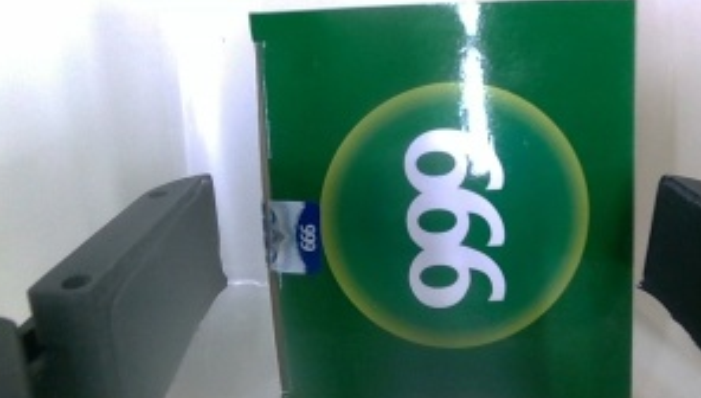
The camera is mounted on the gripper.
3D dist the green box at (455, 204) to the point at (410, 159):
1.5 cm.
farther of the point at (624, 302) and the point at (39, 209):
The point at (39, 209).
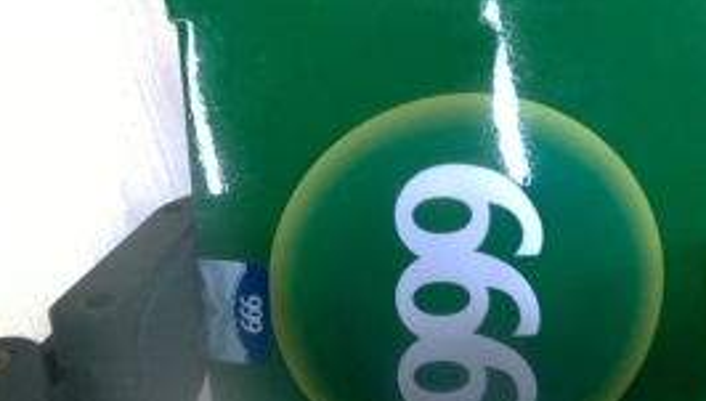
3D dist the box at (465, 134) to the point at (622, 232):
2.5 cm.
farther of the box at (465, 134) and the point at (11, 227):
The point at (11, 227).
